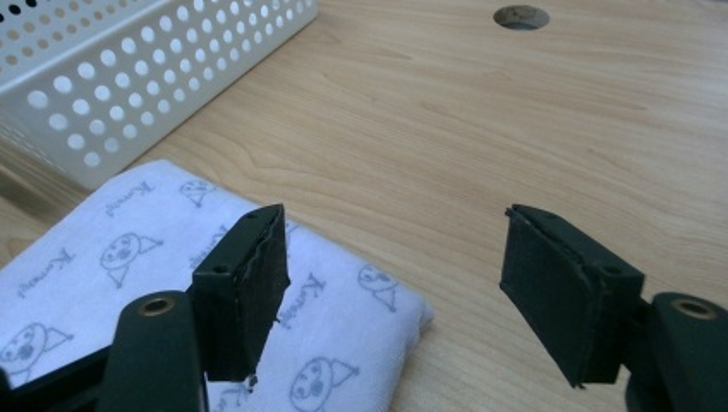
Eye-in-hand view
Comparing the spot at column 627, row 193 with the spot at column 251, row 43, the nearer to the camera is the spot at column 627, row 193.
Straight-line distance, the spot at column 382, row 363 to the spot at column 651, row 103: twenty-six centimetres.
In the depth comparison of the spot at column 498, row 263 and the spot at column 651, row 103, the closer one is the spot at column 498, row 263.
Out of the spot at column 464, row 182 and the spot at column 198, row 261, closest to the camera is the spot at column 198, row 261.
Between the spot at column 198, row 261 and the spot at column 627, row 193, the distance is twenty-three centimetres.
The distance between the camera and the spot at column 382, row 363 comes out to fourteen centimetres.
